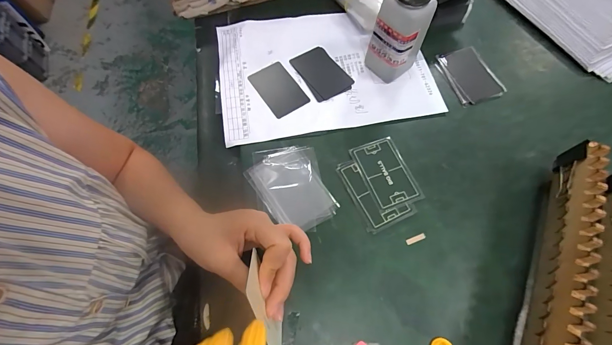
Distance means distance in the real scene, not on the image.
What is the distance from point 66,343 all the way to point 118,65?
60.56 inches

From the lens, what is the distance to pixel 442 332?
0.924 ft

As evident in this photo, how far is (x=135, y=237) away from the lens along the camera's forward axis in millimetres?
283

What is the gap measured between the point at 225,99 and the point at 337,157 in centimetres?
17.2

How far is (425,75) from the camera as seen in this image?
1.367ft

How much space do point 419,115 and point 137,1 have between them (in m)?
1.872

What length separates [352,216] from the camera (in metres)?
0.332

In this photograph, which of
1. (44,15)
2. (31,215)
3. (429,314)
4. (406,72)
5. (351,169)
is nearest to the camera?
(31,215)

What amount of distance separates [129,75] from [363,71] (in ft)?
4.642

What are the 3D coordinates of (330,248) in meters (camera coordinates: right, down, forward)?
(0.027, 0.084, 0.317)

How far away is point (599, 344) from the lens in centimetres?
25.0

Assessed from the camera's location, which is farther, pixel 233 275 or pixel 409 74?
pixel 409 74

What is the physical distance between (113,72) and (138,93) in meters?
0.192

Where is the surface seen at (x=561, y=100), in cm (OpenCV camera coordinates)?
(34.7, -9.8, 39.2)

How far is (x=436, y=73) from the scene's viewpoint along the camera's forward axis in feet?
1.391

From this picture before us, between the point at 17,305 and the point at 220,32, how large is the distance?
1.313 feet

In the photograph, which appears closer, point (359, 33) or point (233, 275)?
point (233, 275)

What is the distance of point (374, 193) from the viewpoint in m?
0.340

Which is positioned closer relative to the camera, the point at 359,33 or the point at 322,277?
the point at 322,277

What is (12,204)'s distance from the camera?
201 mm

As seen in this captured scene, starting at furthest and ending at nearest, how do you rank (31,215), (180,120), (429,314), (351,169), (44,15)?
1. (44,15)
2. (180,120)
3. (351,169)
4. (429,314)
5. (31,215)

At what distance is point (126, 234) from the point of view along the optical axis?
270mm

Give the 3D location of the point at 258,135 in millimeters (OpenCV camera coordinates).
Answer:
(-61, -49, 375)
